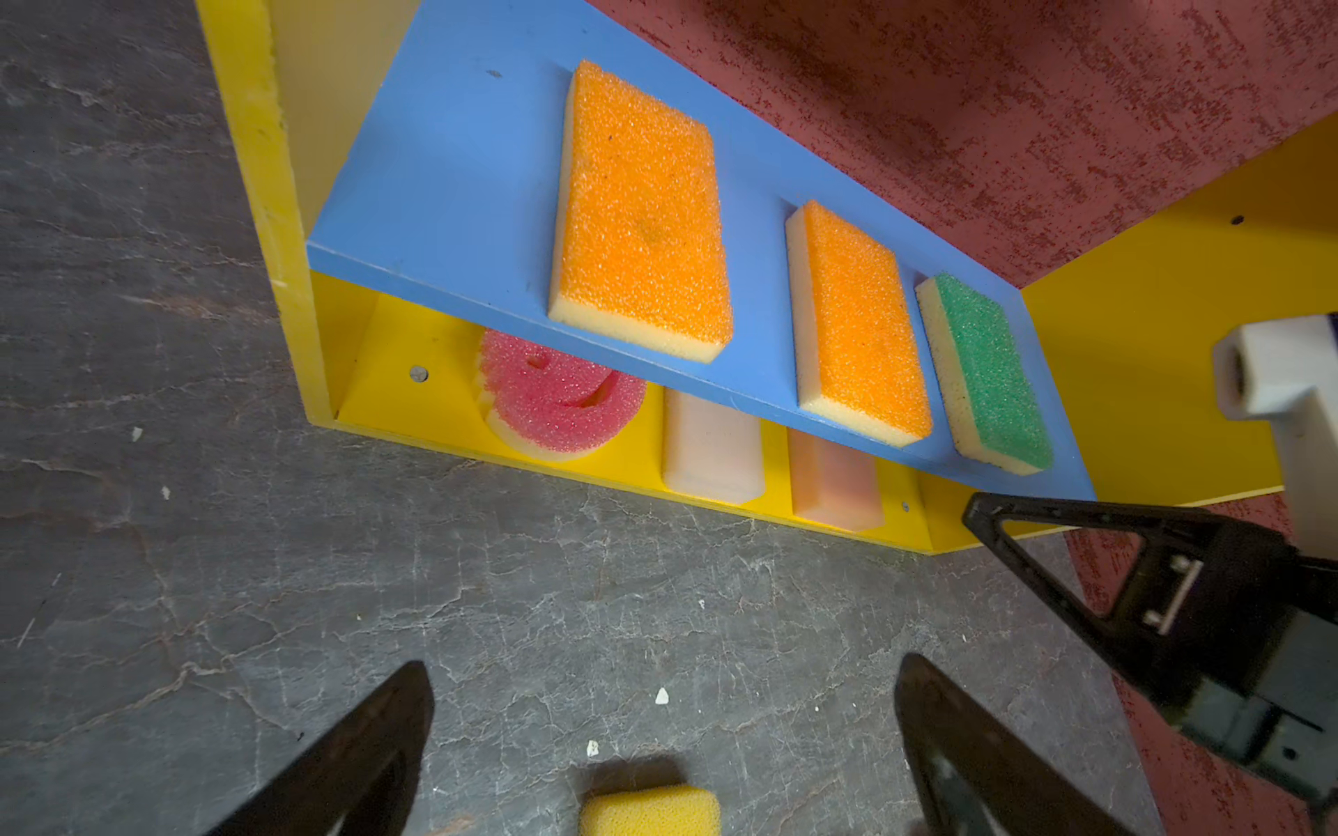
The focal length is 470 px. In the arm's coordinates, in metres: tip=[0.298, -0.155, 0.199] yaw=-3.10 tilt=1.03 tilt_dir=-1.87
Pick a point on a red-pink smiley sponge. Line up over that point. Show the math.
Red-pink smiley sponge: at (558, 401)
Spot straight below the gripper: (475, 681)
Gap right in the image ≈ 0.014 m
Gap up in the image ≈ 0.132 m
Image right, in the arm's axes = (cos(yaw), sin(yaw)) = (cos(-3.10), sin(-3.10)) = (-0.999, -0.042)
Image up, in the arm's axes = (-sin(yaw), cos(yaw)) = (0.042, -0.999)
Move = gap right × image right + gap up × image up = 0.014 × (-0.999, -0.042) + 0.132 × (0.042, -0.999) = (-0.008, -0.132) m
New position = tip + move = (0.298, -0.155) + (-0.008, -0.132) = (0.290, -0.287) m
Distance to move = √((-0.008)² + (-0.132)²) = 0.132 m
Already lined up (within 0.02 m)? 0.132 ≥ 0.02, so no
